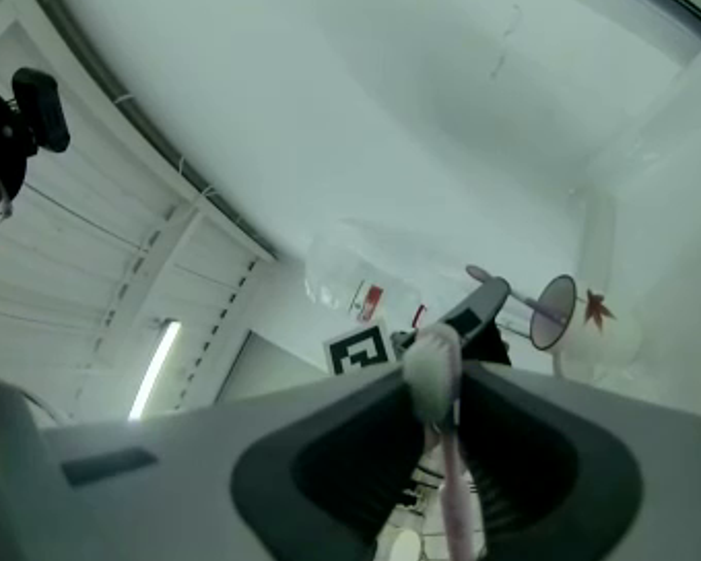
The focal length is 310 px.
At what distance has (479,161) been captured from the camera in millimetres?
502

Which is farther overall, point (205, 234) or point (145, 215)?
point (205, 234)

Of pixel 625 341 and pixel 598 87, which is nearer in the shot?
pixel 625 341

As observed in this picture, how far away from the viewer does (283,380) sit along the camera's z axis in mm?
3986

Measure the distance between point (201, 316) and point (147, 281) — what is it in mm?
1322

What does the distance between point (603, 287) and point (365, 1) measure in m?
0.490

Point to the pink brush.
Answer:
(454, 510)

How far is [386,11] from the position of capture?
314 mm

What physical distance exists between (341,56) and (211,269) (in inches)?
127.42

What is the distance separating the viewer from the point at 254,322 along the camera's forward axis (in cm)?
404.8

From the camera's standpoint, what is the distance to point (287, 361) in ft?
13.106

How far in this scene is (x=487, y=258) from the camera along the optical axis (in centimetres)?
91.3

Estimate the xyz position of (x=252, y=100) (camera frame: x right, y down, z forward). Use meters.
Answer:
(-0.282, -0.458, 0.749)

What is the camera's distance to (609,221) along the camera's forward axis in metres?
0.324

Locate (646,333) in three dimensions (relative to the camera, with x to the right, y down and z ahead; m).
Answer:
(0.270, 0.067, 0.216)

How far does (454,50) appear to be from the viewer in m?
0.315

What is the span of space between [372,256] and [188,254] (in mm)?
2172

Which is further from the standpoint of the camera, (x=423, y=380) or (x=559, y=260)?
(x=559, y=260)
